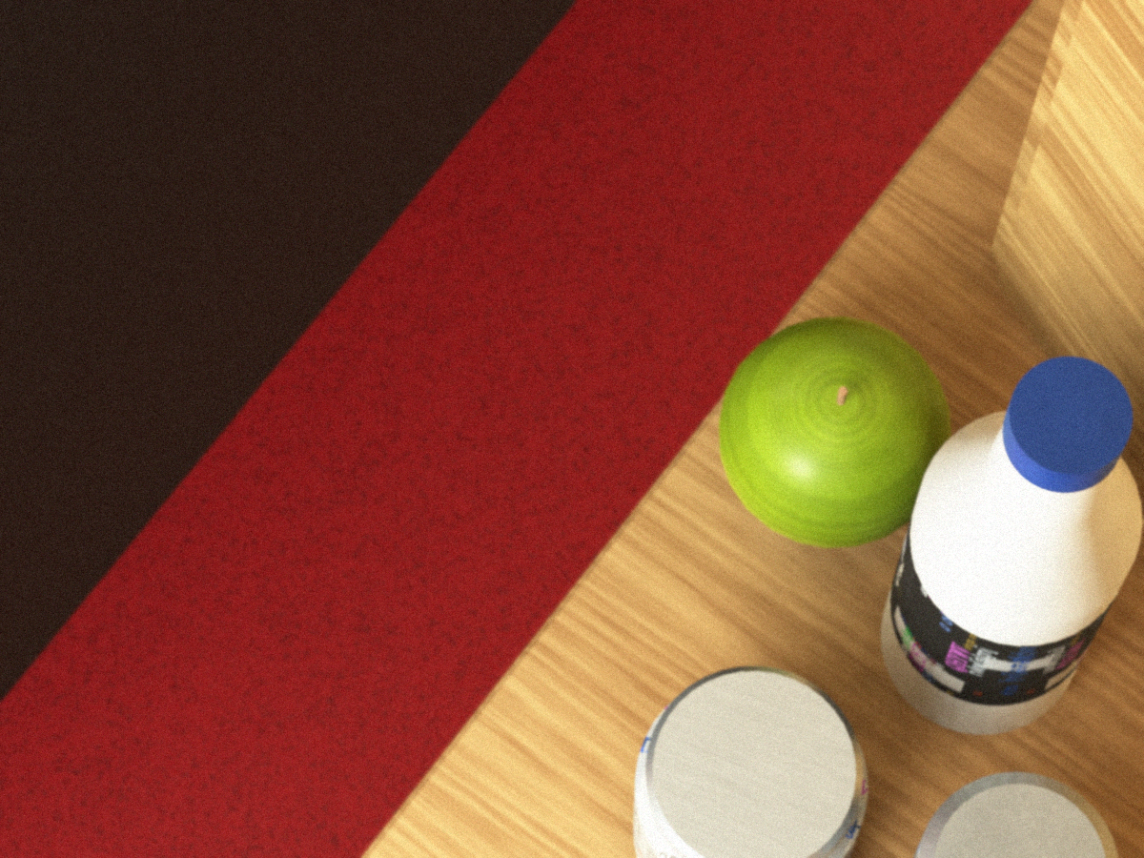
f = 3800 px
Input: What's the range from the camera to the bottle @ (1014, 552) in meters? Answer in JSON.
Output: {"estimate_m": 0.979}
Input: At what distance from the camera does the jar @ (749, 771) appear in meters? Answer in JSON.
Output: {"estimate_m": 1.037}
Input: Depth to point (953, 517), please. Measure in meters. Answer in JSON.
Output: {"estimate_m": 0.992}
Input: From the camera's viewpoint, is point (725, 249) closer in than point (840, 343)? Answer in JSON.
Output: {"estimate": false}
